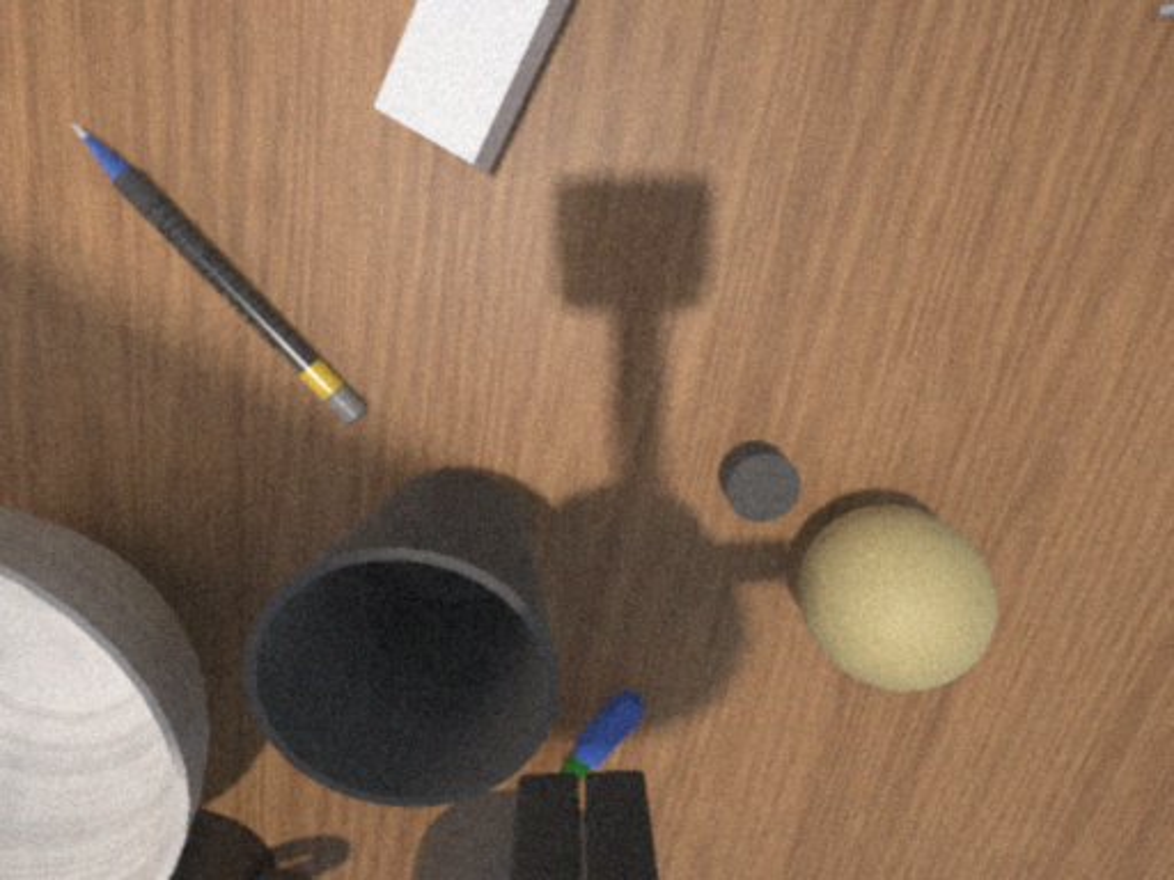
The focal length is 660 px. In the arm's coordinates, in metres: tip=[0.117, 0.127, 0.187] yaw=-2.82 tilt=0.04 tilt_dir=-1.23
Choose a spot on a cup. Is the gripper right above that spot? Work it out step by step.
Cup: pixel (411, 649)
Going straight down, the gripper lands at: (573, 484)
Gap right in the picture ≈ -0.054 m
Gap up in the picture ≈ -0.044 m
Picture right, in the arm's axes = (cos(yaw), sin(yaw)) = (cos(-2.82), sin(-2.82)) = (-0.949, -0.316)
Picture up, in the arm's axes = (-sin(yaw), cos(yaw)) = (0.316, -0.949)
Move = gap right × picture right + gap up × picture up = -0.054 × (-0.949, -0.316) + (-0.044) × (0.316, -0.949) = (0.037, 0.059) m
Goal = tip + move = (0.117, 0.127) + (0.037, 0.059) = (0.154, 0.186) m
Distance to move = √(0.037² + 0.059²) = 0.070 m
Lined up (within 0.02 m)? 0.070 ≥ 0.02, so no
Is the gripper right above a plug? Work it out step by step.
Plug: pixel (604, 732)
Going straight down, the gripper lands at: (573, 484)
Gap right in the picture ≈ 0.009 m
Gap up in the picture ≈ -0.097 m
Picture right, in the arm's axes = (cos(yaw), sin(yaw)) = (cos(-2.82), sin(-2.82)) = (-0.949, -0.316)
Picture up, in the arm's axes = (-sin(yaw), cos(yaw)) = (0.316, -0.949)
Move = gap right × picture right + gap up × picture up = 0.009 × (-0.949, -0.316) + (-0.097) × (0.316, -0.949) = (-0.039, 0.089) m
Goal = tip + move = (0.117, 0.127) + (-0.039, 0.089) = (0.078, 0.216) m
Distance to move = √((-0.039)² + 0.089²) = 0.097 m
Lined up (within 0.02 m)? 0.097 ≥ 0.02, so no
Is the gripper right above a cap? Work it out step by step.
Cap: pixel (760, 482)
Going straight down, the gripper lands at: (573, 484)
Gap right in the picture ≈ 0.060 m
Gap up in the picture ≈ 0.005 m
Picture right, in the arm's axes = (cos(yaw), sin(yaw)) = (cos(-2.82), sin(-2.82)) = (-0.949, -0.316)
Picture up, in the arm's axes = (-sin(yaw), cos(yaw)) = (0.316, -0.949)
Move = gap right × picture right + gap up × picture up = 0.060 × (-0.949, -0.316) + 0.005 × (0.316, -0.949) = (-0.055, -0.024) m
Goal = tip + move = (0.117, 0.127) + (-0.055, -0.024) = (0.062, 0.103) m
Distance to move = √((-0.055)² + (-0.024)²) = 0.060 m
Lined up (within 0.02 m)? 0.060 ≥ 0.02, so no
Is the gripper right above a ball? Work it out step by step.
Ball: pixel (897, 599)
Going straight down, the gripper lands at: (573, 484)
Gap right in the picture ≈ 0.090 m
Gap up in the picture ≈ -0.015 m
Picture right, in the arm's axes = (cos(yaw), sin(yaw)) = (cos(-2.82), sin(-2.82)) = (-0.949, -0.316)
Picture up, in the arm's axes = (-sin(yaw), cos(yaw)) = (0.316, -0.949)
Move = gap right × picture right + gap up × picture up = 0.090 × (-0.949, -0.316) + (-0.015) × (0.316, -0.949) = (-0.090, -0.014) m
Goal = tip + move = (0.117, 0.127) + (-0.090, -0.014) = (0.027, 0.113) m
Distance to move = √((-0.090)² + (-0.014)²) = 0.091 m
Lined up (within 0.02 m)? 0.091 ≥ 0.02, so no
